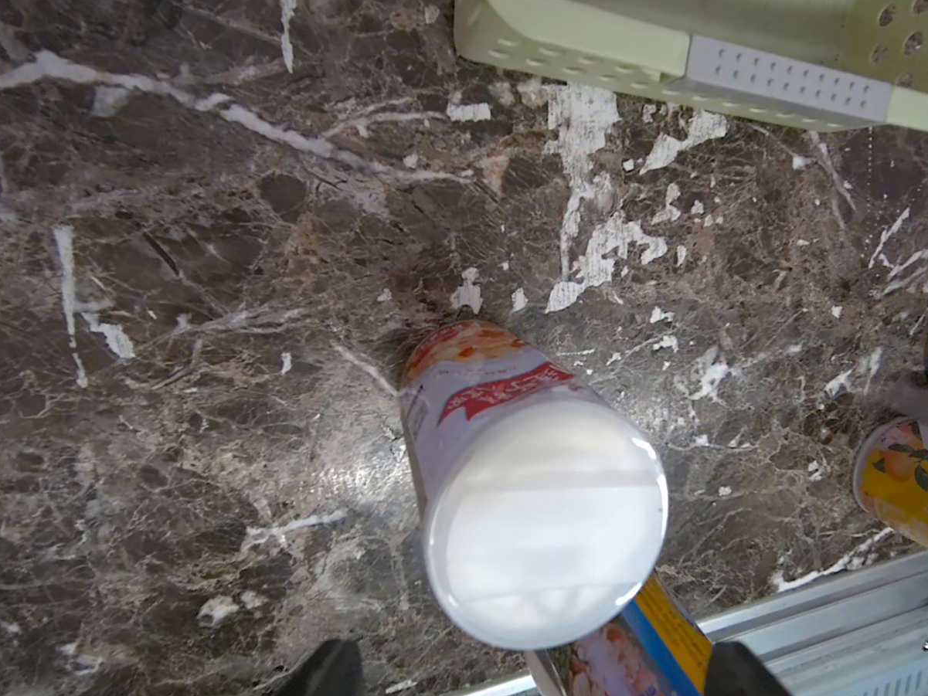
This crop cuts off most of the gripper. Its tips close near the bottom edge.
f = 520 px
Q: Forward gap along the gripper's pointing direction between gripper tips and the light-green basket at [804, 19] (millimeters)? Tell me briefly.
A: Roughly 230 millimetres.
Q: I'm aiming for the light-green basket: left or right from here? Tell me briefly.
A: Going by the photo, right.
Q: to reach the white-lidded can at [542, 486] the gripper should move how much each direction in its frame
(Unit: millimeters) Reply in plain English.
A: About 2 millimetres to the right, 8 millimetres up and 40 millimetres forward.
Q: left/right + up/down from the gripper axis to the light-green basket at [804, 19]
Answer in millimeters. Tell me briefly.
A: Move 130 millimetres to the right and 118 millimetres up.
